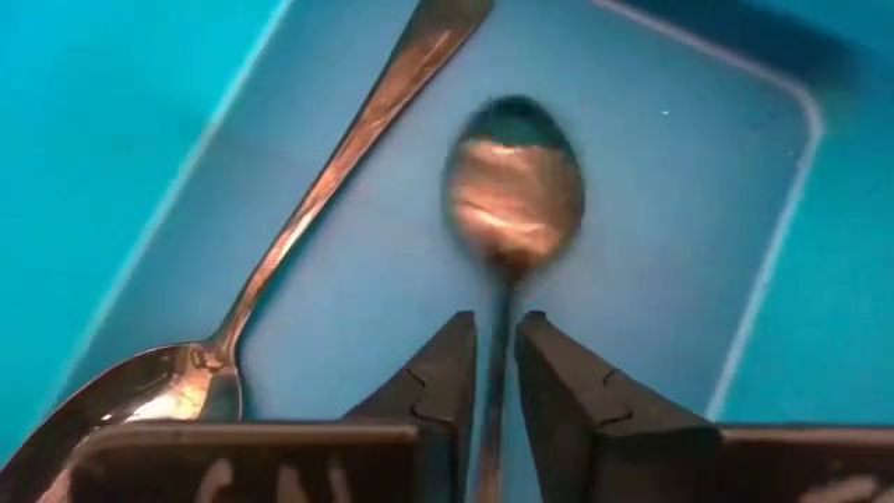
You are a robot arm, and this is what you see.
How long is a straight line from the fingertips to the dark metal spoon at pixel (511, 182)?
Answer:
Roughly 4.0 centimeters.
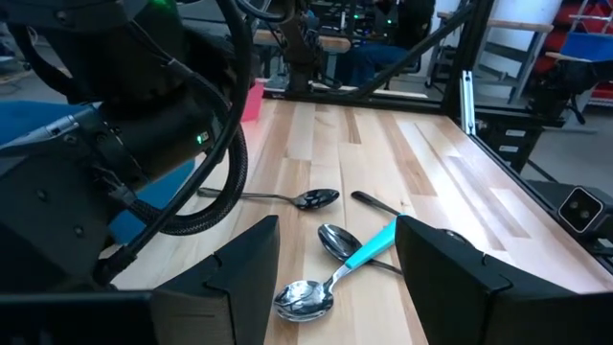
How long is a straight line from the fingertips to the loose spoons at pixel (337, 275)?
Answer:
Roughly 17.8 centimeters.
